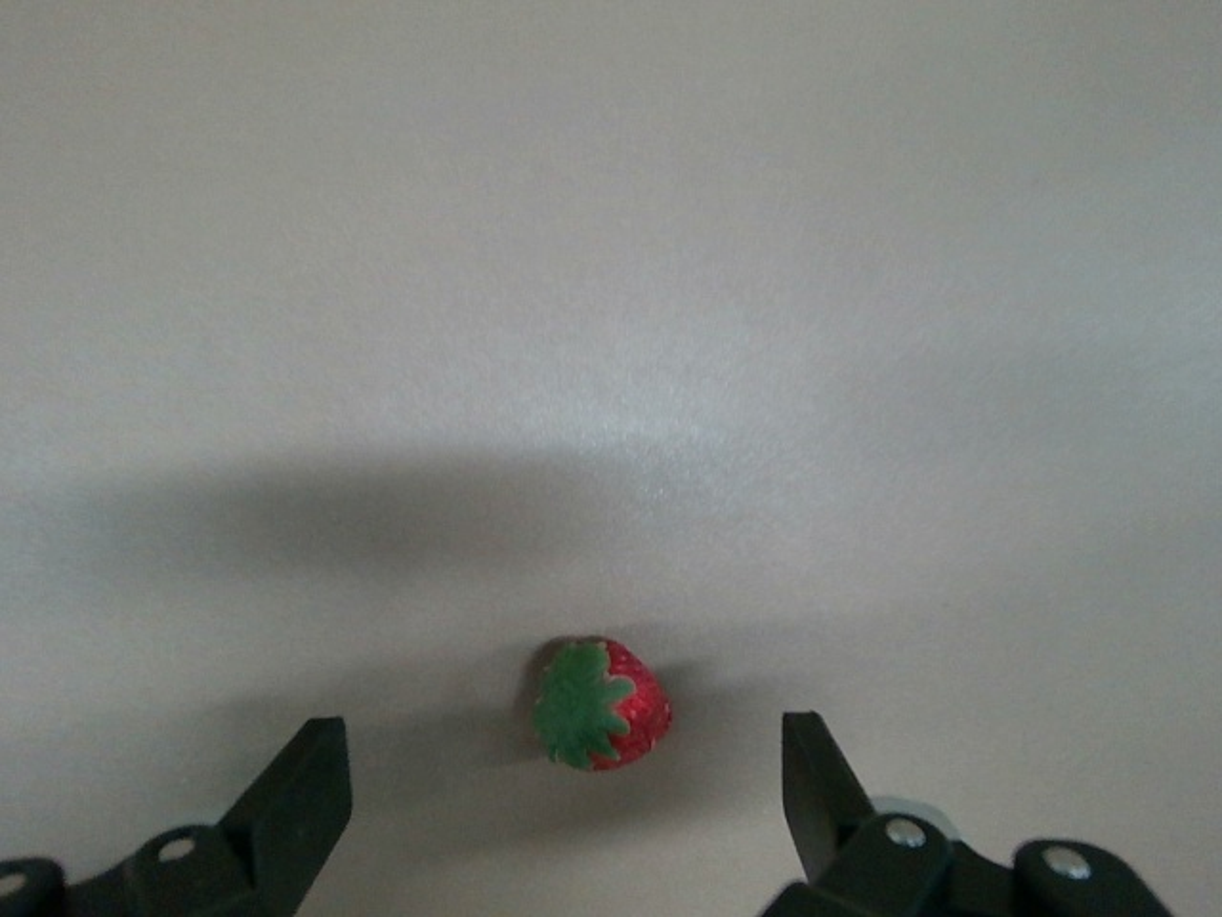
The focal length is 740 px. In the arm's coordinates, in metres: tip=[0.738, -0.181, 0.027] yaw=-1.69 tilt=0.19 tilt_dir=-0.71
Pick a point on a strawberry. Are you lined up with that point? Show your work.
Strawberry: pixel (600, 707)
Going straight down, the gripper lands at: (564, 711)
Error right in the picture ≈ 0.008 m
Error up in the picture ≈ 0.001 m
Picture right, in the arm's axes = (cos(yaw), sin(yaw)) = (cos(-1.69), sin(-1.69)) = (-0.119, -0.993)
Picture up, in the arm's axes = (-sin(yaw), cos(yaw)) = (0.993, -0.119)
Move = error right × picture right + error up × picture up = 0.008 × (-0.119, -0.993) + 0.001 × (0.993, -0.119) = (0.000, -0.008) m
Target = tip + move = (0.738, -0.181) + (0.000, -0.008) = (0.738, -0.189) m
Distance to move = √(0.000² + (-0.008)²) = 0.008 m
Lined up (within 0.02 m)? 0.008 < 0.02, so yes
